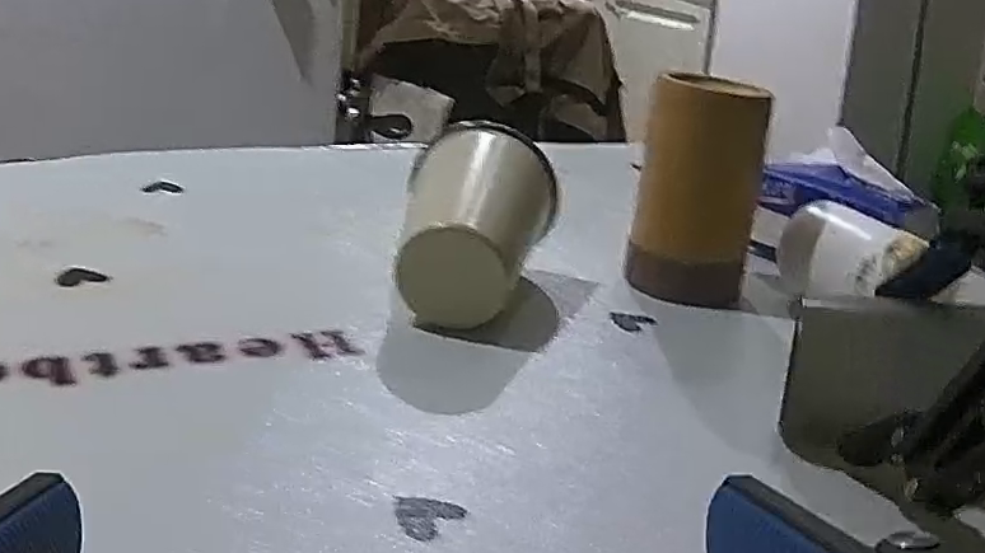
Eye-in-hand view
> The white bottle at 849,253 is the target. Which way does the cream metal cup at 476,240 have to move in the image to reach it, right or left?
Right
> Which lateral direction should the brown cylinder at 696,190 be displaced in so that it is horizontally centred in the frame, the camera remaining stationary?
Left
> Is the cream metal cup at 476,240 too wide to fit between gripper fingers that open to 10 centimeters? Reply YES or NO.
NO
